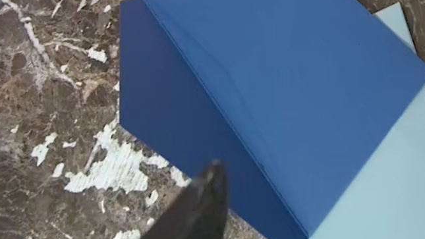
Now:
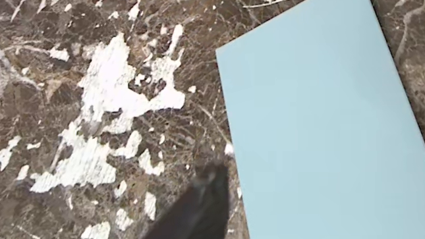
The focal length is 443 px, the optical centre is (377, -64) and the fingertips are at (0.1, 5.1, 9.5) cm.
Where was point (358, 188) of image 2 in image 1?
[390, 228]
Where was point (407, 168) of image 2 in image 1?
out of view
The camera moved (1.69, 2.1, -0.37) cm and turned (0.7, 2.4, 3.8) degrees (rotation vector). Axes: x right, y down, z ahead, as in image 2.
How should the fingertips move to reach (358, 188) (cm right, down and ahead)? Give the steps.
Match in image 1: (390, 228)
Lens distortion: small, but non-square pixels can throw off triangulation
Depth ≈ 24.2 cm
Right of the camera ≈ -1.0 cm
Down from the camera ≈ 12.9 cm
From the fingertips = (right, down, depth) - fingertips = (-1.0, 12.9, 24.2) - (0.1, 5.1, 9.5) = (-1.1, 7.8, 14.7) cm
Is that point where the fingertips would close? no
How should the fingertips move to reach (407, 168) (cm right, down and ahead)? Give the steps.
Match in image 1: out of view, so can't triangulate
Depth ≈ 23.7 cm
Right of the camera ≈ 1.6 cm
Down from the camera ≈ 11.6 cm
From the fingertips = (right, down, depth) - fingertips = (1.6, 11.6, 23.7) - (0.1, 5.1, 9.5) = (1.5, 6.5, 14.2) cm
Is that point where the fingertips would close? no
